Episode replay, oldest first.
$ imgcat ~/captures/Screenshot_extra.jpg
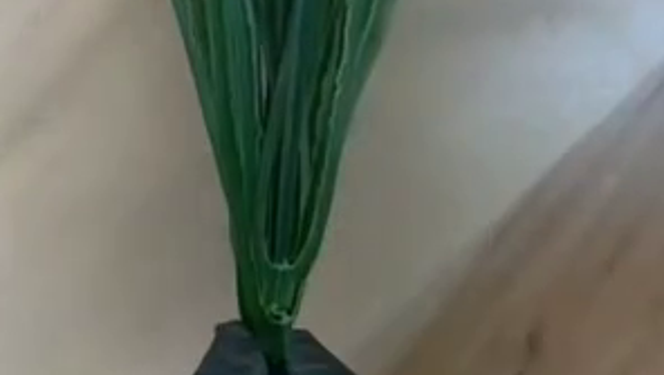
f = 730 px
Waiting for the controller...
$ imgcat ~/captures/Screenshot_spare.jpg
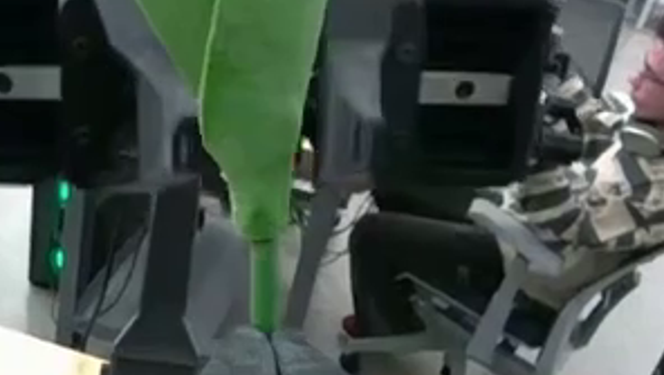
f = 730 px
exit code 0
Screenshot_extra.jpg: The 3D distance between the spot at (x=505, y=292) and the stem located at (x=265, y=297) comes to 4.0 cm.
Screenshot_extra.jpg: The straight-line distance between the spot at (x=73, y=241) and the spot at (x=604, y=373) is 8.9 cm.
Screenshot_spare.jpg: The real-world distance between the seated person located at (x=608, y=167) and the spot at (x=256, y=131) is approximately 173.0 cm.
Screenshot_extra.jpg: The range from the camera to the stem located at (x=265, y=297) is 10.3 cm.
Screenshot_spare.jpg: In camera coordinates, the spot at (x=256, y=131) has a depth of 10.8 cm.
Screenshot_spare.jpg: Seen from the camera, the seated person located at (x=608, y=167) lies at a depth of 172.7 cm.
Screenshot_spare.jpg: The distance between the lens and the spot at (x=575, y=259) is 176.5 cm.
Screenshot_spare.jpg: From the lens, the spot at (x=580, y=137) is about 150.1 cm away.
